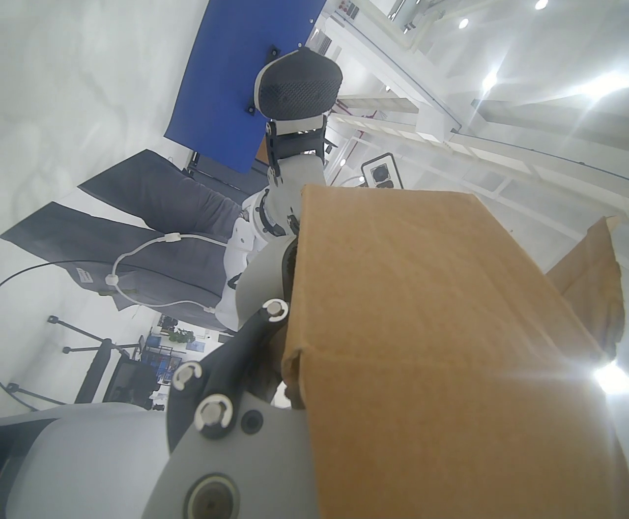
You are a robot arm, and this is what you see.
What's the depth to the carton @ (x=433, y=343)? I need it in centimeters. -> 6.4 centimeters
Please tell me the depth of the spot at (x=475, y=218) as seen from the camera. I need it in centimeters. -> 10.1 centimeters
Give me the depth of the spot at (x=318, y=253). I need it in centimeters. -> 8.5 centimeters
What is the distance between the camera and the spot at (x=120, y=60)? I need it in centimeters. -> 21.3 centimeters
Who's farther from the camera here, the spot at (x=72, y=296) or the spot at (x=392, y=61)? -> the spot at (x=392, y=61)
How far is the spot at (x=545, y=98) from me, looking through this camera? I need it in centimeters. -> 371.2 centimeters
